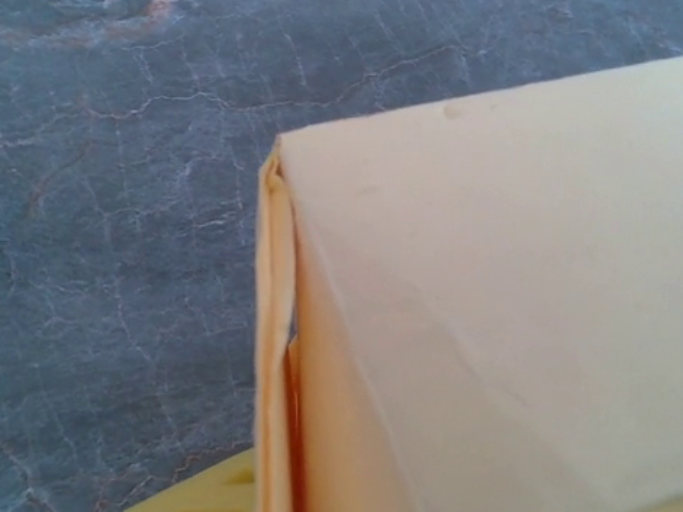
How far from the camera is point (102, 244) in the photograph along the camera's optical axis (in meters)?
0.163

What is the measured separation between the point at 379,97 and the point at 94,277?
0.127 m

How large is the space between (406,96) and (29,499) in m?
0.189

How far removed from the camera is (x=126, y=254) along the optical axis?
0.165 metres

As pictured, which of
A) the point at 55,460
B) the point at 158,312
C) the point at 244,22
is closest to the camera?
the point at 55,460

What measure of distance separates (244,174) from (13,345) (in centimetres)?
8.7

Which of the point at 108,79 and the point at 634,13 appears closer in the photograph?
the point at 108,79

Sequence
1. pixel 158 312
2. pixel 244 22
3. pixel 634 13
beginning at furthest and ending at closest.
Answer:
pixel 634 13 > pixel 244 22 > pixel 158 312

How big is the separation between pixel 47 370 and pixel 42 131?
0.071 m

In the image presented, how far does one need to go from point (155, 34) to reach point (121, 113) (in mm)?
34

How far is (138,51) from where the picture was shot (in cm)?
18.7

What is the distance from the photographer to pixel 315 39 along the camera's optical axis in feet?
0.723

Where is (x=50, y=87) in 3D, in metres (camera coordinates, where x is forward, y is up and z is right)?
(0.170, 0.052, -0.090)

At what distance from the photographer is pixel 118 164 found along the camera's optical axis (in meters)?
0.172

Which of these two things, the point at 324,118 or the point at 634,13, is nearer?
the point at 324,118

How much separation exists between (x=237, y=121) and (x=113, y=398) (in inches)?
3.90

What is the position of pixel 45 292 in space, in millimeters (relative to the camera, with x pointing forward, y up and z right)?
(152, -10, -82)

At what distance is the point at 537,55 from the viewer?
0.901 ft

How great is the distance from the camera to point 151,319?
0.163 metres

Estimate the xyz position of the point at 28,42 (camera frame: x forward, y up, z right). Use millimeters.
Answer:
(171, 66, -97)

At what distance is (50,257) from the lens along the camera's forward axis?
156 mm

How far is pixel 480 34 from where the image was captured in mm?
262

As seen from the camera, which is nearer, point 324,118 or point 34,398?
point 34,398
